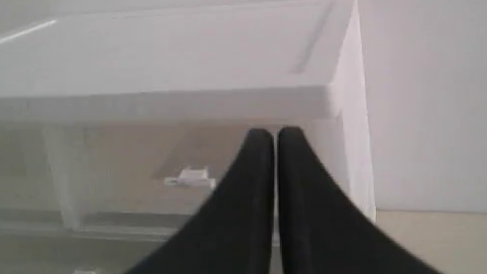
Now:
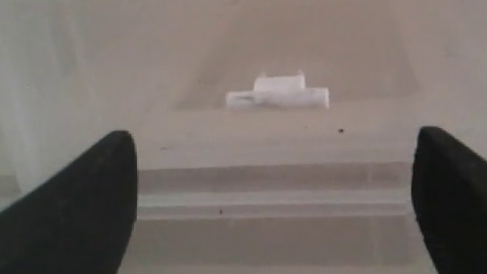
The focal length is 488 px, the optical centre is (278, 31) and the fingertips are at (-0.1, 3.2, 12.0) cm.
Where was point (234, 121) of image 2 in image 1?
[171, 191]
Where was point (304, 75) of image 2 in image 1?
[207, 169]
